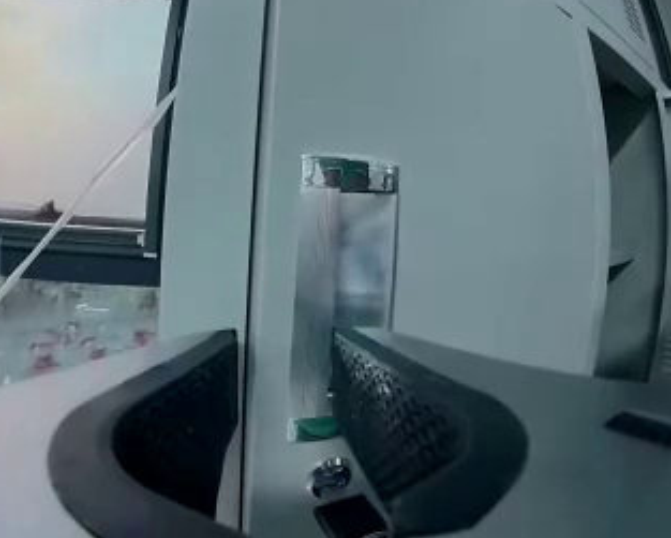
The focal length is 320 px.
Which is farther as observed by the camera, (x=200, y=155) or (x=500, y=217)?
(x=500, y=217)

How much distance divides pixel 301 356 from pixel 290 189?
6.3 cm

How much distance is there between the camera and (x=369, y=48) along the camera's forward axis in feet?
0.39

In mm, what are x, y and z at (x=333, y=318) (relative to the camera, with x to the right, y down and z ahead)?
(-1, 21, 139)

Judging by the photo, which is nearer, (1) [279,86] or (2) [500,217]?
(1) [279,86]

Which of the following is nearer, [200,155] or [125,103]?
[200,155]

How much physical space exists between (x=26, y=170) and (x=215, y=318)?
3.480ft

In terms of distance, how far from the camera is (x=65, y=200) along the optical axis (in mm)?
760

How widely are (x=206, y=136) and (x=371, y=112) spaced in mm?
68

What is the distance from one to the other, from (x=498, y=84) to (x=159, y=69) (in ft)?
3.16

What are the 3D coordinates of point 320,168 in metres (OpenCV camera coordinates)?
(-0.005, -0.037, 0.118)

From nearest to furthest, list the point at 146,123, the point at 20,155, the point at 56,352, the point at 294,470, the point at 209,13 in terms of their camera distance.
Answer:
1. the point at 209,13
2. the point at 294,470
3. the point at 146,123
4. the point at 20,155
5. the point at 56,352

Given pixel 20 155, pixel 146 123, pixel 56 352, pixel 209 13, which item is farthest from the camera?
pixel 56 352

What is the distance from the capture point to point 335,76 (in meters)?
0.11

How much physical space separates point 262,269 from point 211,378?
0.04 m

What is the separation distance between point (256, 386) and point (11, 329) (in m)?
1.55

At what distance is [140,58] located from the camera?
69.3 centimetres

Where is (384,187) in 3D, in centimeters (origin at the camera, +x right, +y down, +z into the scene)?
(2.1, -3.3, 13.2)

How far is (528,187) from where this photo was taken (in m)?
0.16

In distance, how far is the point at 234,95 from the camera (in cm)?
9.9

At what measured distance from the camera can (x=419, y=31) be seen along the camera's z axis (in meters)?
0.13

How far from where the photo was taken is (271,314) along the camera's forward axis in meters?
0.12

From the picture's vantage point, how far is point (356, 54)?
116 mm
